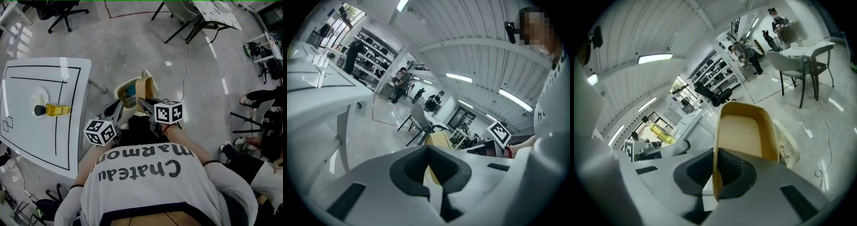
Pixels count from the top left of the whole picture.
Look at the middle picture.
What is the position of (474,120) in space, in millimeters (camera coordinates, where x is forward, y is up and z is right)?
(4150, -540, 3298)

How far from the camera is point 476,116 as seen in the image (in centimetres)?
413.6

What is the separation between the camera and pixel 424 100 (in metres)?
5.257

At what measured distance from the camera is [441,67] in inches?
122.94

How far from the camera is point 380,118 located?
1331mm

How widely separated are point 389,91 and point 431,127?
114.32 inches

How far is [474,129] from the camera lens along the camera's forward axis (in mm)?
4067

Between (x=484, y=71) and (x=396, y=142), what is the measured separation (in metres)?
3.166

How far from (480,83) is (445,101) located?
250.8 centimetres

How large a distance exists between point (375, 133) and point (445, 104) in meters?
4.218

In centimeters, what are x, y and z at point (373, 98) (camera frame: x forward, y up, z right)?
(183.3, 47.8, -179.3)

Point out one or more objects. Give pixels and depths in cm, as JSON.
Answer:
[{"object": "container", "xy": [440, 140], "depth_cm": 18.8}]

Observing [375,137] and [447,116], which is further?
[447,116]

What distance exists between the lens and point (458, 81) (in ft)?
9.837

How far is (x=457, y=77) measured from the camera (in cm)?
242.5

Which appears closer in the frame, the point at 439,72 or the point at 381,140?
the point at 381,140

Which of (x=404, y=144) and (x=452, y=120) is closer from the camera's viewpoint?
(x=404, y=144)

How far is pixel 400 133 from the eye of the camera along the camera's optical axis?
4.426ft
